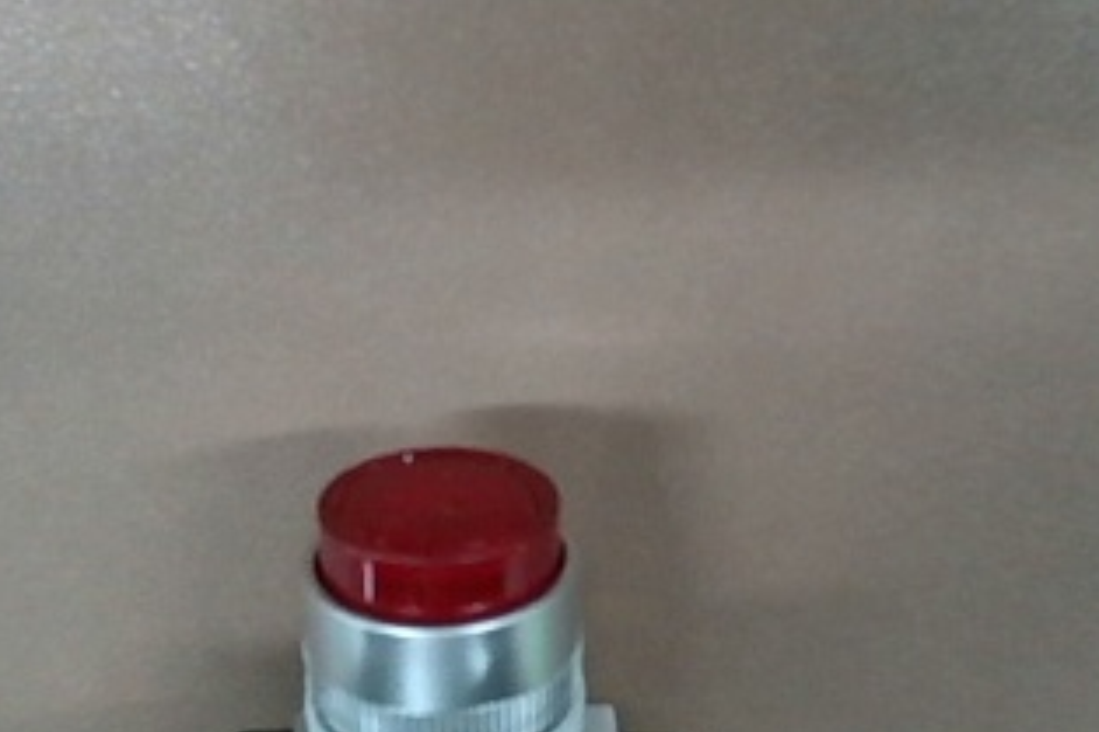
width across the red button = 0.023 m.
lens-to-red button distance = 0.129 m.
